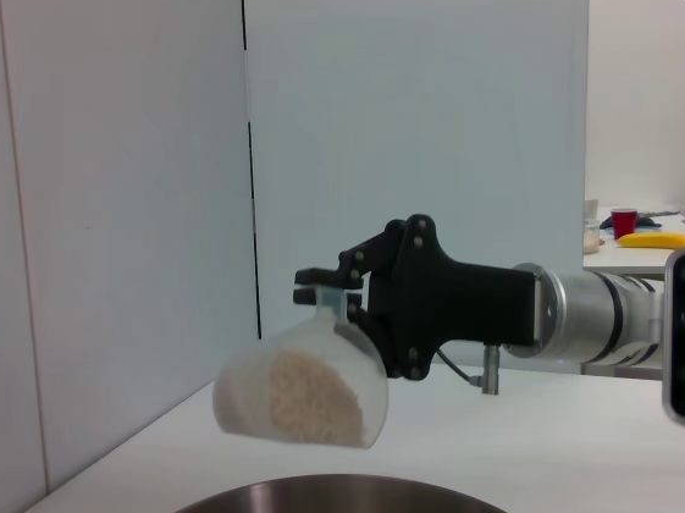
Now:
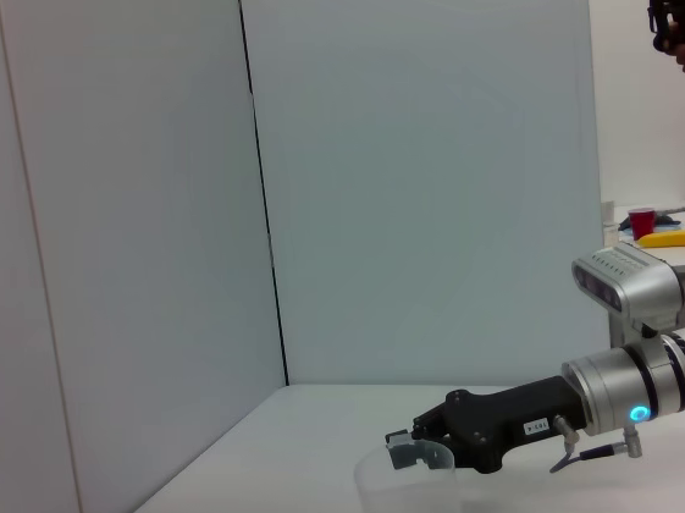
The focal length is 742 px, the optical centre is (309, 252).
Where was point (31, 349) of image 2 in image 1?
[4, 289]
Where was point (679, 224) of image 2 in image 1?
[660, 227]
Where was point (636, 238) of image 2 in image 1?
[616, 237]
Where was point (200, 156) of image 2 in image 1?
[189, 114]
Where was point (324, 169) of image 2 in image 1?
[313, 137]
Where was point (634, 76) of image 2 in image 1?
[628, 77]
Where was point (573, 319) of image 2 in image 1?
hidden
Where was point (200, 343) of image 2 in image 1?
[176, 301]
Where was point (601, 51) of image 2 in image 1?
[598, 50]
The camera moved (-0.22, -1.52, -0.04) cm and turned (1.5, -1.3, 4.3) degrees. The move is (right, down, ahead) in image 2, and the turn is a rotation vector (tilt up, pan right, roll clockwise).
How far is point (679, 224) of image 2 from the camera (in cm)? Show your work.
In image 1: (660, 227)
Lens distortion: small
Corrected for the turn = (660, 227) rotated by (-1.5, 1.3, -4.3) degrees = (678, 219)
Shift in y = 219 - 224 = -5 px, too small to triangulate
Depth ≈ 222.8 cm
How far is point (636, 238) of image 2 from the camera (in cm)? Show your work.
In image 1: (616, 237)
Lens distortion: small
Corrected for the turn = (616, 237) rotated by (-1.5, 1.3, -4.3) degrees = (634, 233)
Shift in y = 233 - 238 = -5 px, too small to triangulate
Depth ≈ 198.9 cm
